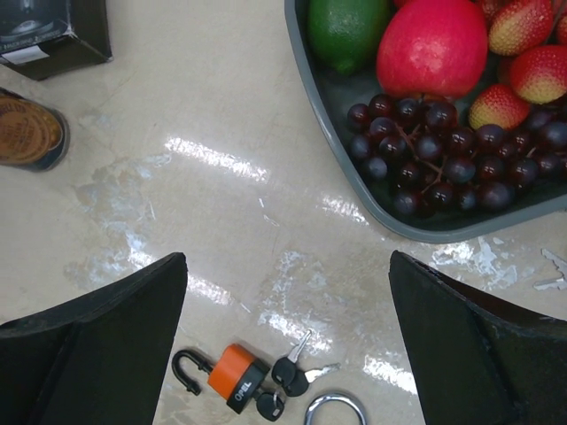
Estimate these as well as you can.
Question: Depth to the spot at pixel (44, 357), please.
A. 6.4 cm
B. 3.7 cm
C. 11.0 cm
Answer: A.

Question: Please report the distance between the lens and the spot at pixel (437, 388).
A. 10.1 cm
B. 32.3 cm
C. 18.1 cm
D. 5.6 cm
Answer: A.

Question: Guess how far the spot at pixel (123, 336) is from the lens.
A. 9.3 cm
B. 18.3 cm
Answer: A.

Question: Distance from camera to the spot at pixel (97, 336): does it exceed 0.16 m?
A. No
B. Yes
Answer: A.

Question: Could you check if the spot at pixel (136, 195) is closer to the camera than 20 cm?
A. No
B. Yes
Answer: A.

